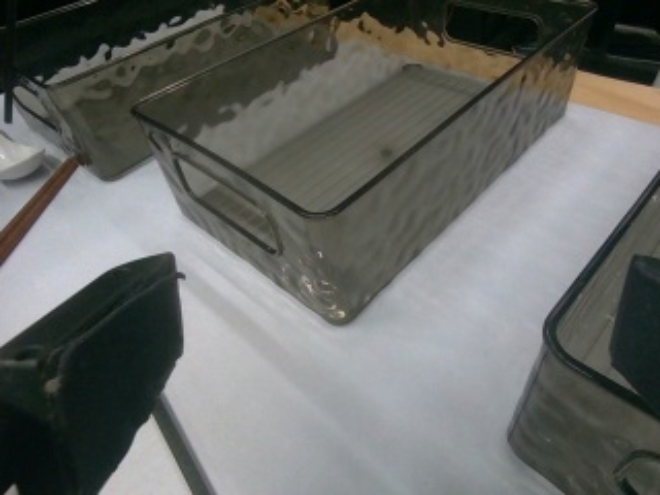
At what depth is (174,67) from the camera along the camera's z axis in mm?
330

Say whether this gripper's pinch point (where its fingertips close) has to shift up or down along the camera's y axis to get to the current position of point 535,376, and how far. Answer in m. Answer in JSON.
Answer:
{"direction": "down", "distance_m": 0.033}

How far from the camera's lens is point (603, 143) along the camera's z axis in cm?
30.1

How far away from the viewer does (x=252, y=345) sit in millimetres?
223

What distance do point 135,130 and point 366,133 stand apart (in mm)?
169

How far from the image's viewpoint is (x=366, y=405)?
195 millimetres

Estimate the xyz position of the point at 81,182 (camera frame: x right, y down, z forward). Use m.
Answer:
(-0.184, -0.048, 0.340)

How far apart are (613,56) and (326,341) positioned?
5.810ft

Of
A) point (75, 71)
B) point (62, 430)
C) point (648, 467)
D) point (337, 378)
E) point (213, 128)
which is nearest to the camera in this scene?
point (62, 430)

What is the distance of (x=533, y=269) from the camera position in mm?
235

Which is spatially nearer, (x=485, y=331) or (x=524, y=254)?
(x=485, y=331)

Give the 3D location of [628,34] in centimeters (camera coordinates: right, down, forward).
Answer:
(101.0, -72.4, 146.1)

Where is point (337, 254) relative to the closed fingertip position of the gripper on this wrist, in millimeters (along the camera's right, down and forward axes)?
(-11, -3, 77)

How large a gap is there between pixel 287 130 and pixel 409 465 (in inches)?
9.74

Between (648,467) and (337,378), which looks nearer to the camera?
(648,467)

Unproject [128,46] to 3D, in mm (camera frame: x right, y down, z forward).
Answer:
(-196, -197, 445)

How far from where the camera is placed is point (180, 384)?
0.213 m

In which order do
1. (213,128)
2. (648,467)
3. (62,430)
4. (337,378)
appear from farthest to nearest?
(213,128)
(337,378)
(648,467)
(62,430)

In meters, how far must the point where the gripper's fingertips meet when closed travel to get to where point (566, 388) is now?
0.063

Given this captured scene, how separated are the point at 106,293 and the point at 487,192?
25.2 cm

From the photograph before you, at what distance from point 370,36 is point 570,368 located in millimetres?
316

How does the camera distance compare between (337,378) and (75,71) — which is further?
(75,71)

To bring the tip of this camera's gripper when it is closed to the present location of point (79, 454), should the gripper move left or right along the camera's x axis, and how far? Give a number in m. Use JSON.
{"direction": "left", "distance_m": 0.047}

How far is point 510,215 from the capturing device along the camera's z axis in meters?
0.264

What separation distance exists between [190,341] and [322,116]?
0.689 ft

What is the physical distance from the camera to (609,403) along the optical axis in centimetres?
11.2

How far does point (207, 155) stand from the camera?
8.20 inches
